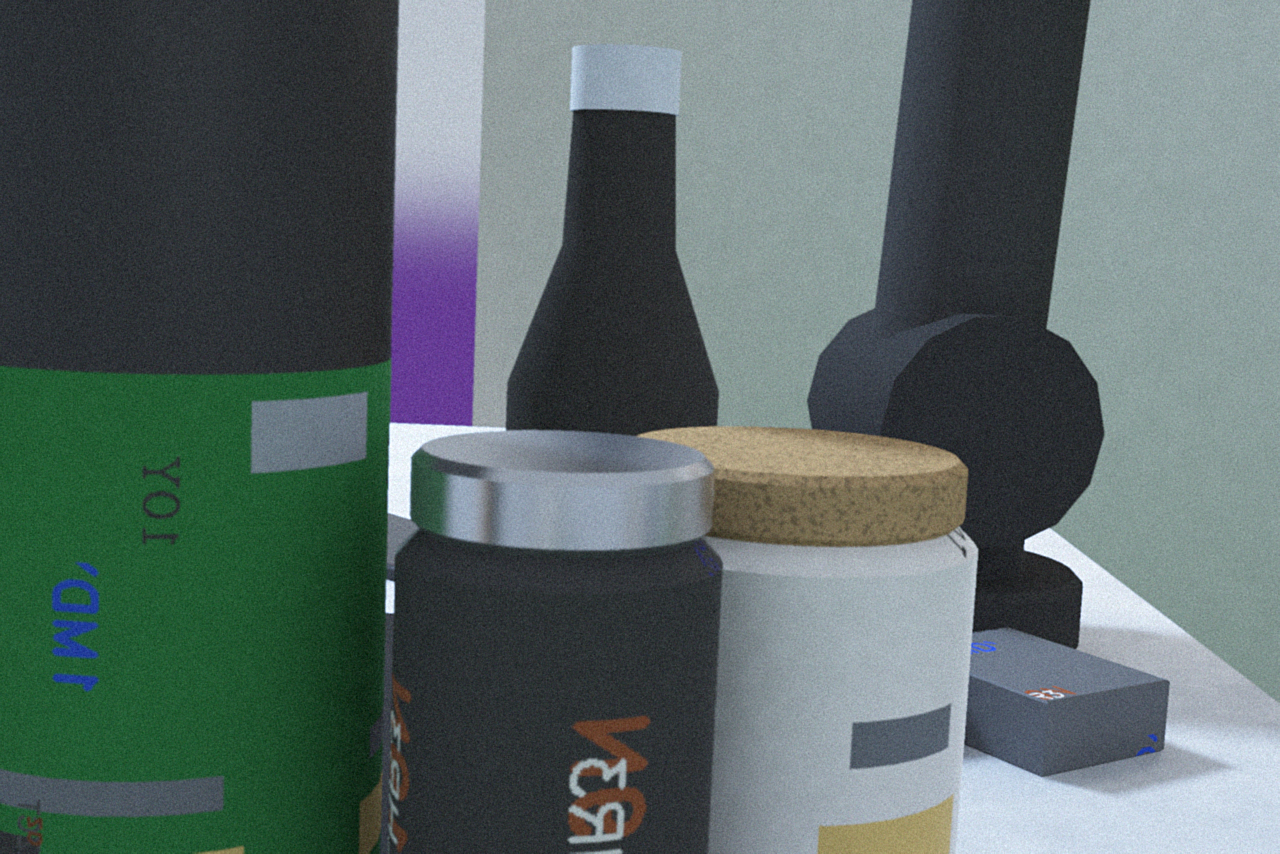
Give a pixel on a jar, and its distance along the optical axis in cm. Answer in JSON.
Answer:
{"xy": [837, 641], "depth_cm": 32.4}

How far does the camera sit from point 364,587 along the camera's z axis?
12.30 inches

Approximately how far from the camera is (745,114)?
4.649 metres

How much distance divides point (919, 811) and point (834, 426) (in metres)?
0.397

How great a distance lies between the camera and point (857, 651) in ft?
1.069

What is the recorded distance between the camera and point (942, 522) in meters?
0.338

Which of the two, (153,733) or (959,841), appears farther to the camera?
(959,841)

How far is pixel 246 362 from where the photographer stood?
282 millimetres

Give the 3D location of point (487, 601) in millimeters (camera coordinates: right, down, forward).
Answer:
(-26, 30, 271)

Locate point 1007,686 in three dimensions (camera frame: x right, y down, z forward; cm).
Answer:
(13.0, 9.2, 56.3)

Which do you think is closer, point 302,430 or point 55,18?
point 55,18

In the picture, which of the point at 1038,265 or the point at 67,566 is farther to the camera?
the point at 1038,265

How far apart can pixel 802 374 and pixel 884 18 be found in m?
1.002

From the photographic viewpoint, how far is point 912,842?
339 millimetres

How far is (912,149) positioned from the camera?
68.9 cm

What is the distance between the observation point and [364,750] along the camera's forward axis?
31.8cm

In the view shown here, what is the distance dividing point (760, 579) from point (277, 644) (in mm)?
97

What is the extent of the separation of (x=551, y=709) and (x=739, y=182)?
4.489 metres
